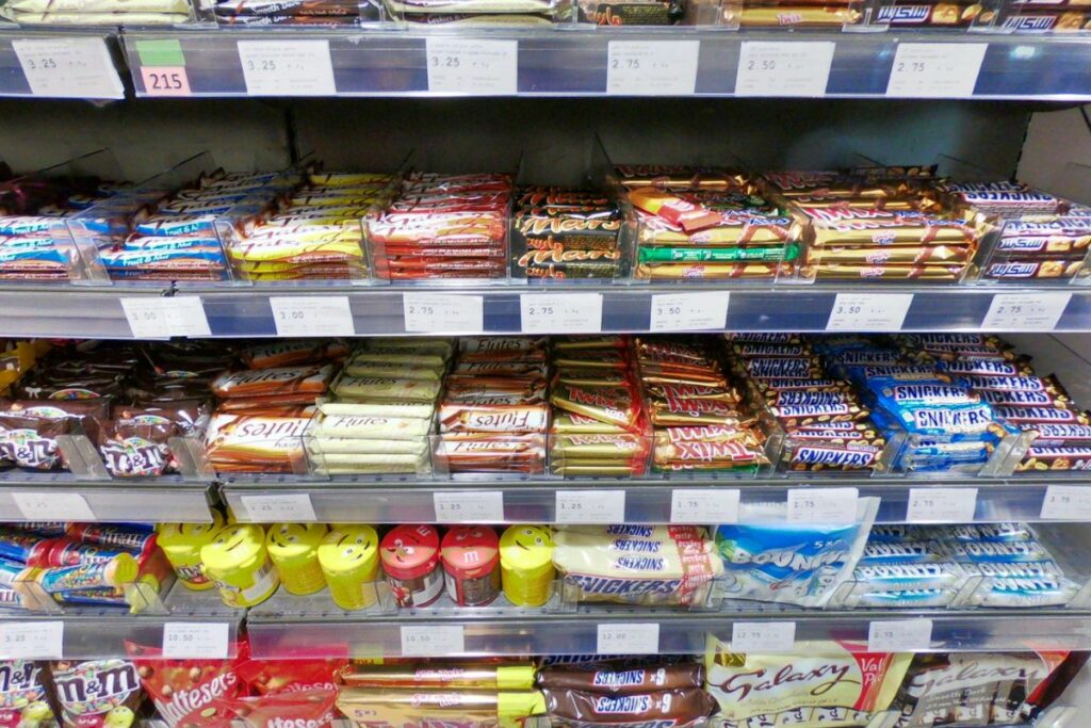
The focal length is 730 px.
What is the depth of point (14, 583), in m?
0.693
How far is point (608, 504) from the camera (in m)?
0.663
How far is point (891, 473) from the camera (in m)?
0.676
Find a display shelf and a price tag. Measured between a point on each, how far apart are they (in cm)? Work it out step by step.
Display shelf: pixel (634, 496), depth ≈ 66.1 cm
Price tag: pixel (69, 67), depth ≈ 50.5 cm
Offset in the image plane ≈ 52.0 cm
Depth offset = 66.1 − 50.5 = 15.6 cm
Total distance = √(offset in the image plane² + depth offset²) = √(52.0² + 15.6²) = 54.3 cm
